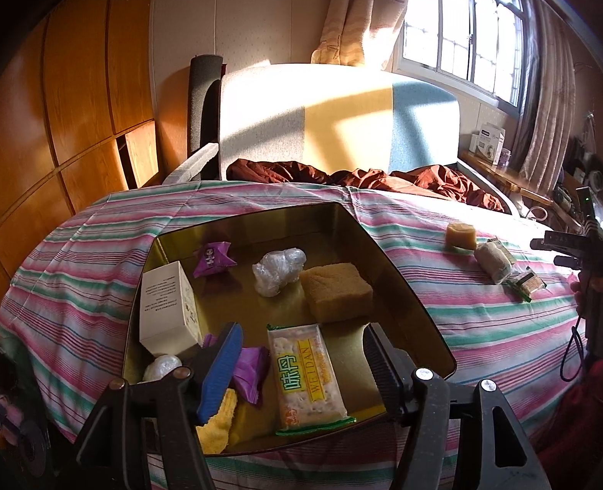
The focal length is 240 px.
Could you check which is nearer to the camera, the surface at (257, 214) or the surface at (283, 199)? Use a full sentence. When the surface at (257, 214) and the surface at (283, 199) are compared by distance to the camera, the closer is the surface at (257, 214).
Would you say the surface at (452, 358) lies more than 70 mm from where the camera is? yes
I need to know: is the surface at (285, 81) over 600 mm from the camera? yes
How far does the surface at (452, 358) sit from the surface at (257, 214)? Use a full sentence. The Euclidean distance from the surface at (257, 214) to the surface at (452, 358) measures 291 mm.
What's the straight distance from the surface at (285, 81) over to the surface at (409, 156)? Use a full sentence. The actual distance between the surface at (285, 81) and the surface at (409, 156) is close to 637 mm.
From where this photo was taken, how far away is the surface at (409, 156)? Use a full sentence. Relative to the camera, the surface at (409, 156) sits at a depth of 943 mm.
